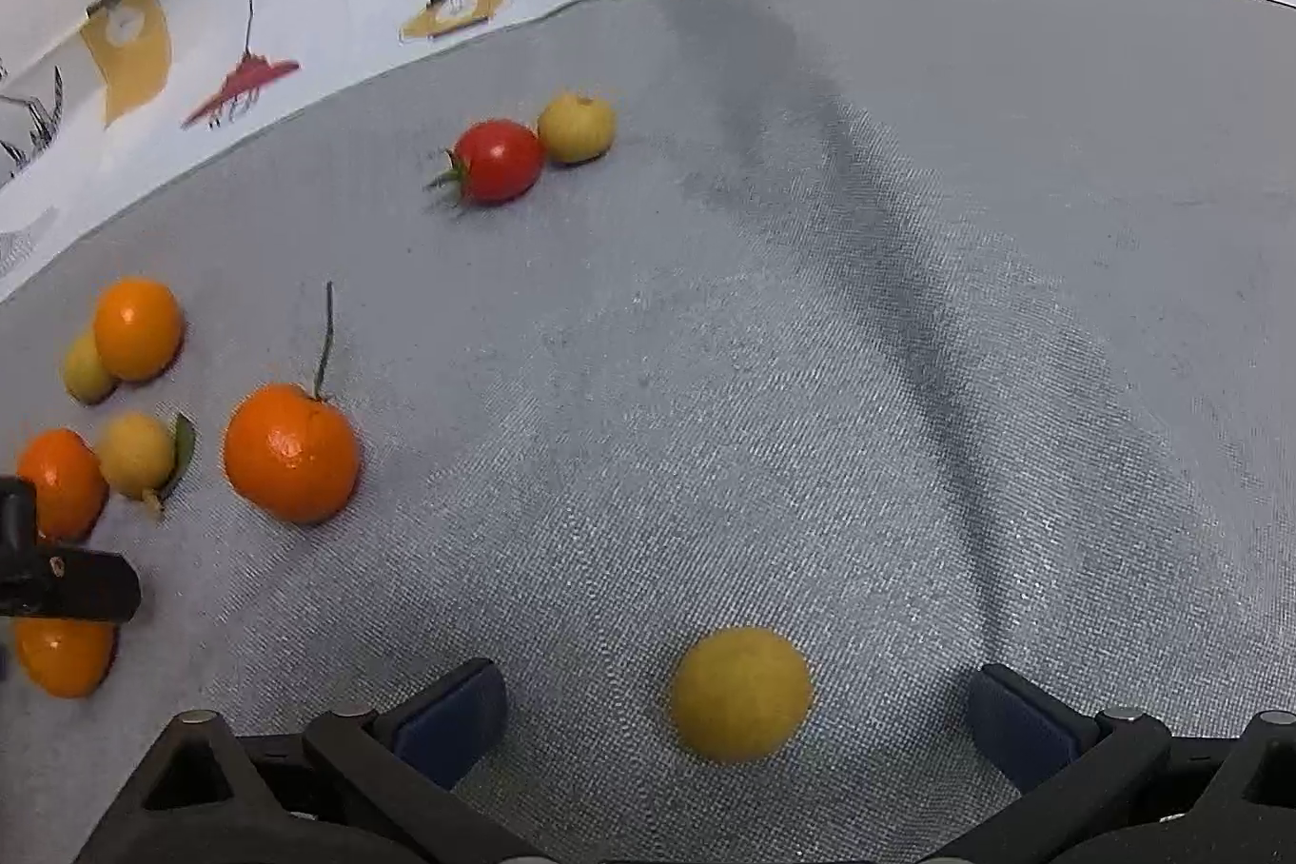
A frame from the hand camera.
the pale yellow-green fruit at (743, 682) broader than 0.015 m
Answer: yes
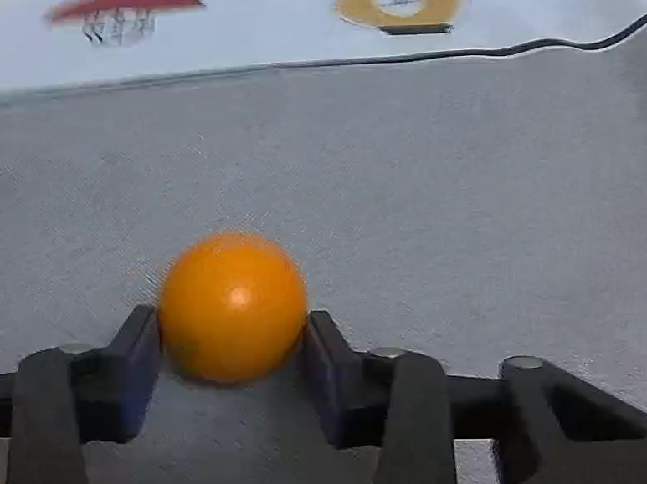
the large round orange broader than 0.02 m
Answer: yes
